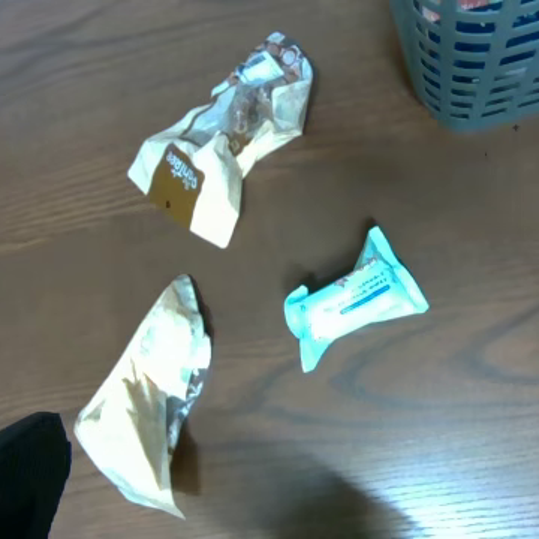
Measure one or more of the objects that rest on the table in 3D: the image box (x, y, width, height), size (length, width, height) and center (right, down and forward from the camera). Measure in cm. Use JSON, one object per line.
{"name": "light blue candy wrapper", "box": [284, 226, 144, 147], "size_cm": [12.2, 8.0, 4.9], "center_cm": [6.9, 2.7, 43.4]}
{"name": "crumpled white wrapper", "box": [75, 275, 136, 243], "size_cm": [20.1, 10.7, 6.1], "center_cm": [-11.7, 10.7, 46.2]}
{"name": "crumpled white wrapper", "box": [129, 33, 184, 216], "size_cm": [21.4, 13.9, 5.4], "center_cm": [-4.1, -14.7, 49.6]}

